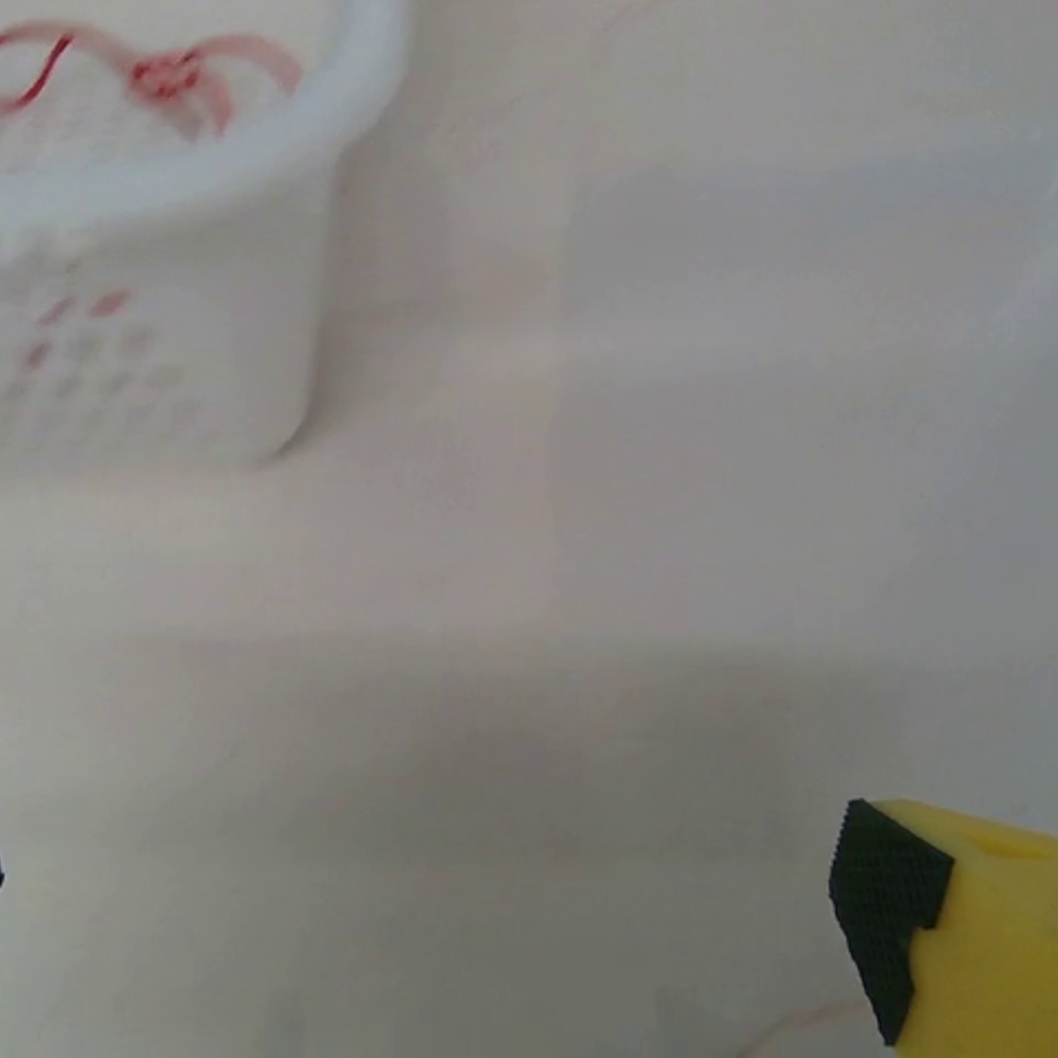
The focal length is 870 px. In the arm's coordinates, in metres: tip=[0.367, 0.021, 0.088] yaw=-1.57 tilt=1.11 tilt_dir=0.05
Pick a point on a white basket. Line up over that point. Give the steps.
White basket: at (84, 292)
Spot straight below the gripper: (447, 966)
Error right in the image ≈ -0.054 m
Error up in the image ≈ 0.088 m
Image right, in the arm's axes = (cos(yaw), sin(yaw)) = (cos(-1.57), sin(-1.57)) = (0.001, -1.000)
Image up, in the arm's axes = (-sin(yaw), cos(yaw)) = (1.000, 0.001)
Move = error right × image right + error up × image up = -0.054 × (0.001, -1.000) + 0.088 × (1.000, 0.001) = (0.088, 0.054) m
New position = tip + move = (0.367, 0.021) + (0.088, 0.054) = (0.455, 0.075) m
Distance to move = √(0.088² + 0.054²) = 0.103 m
Lined up before the move (within 0.02 m)? 0.103 ≥ 0.02, so no
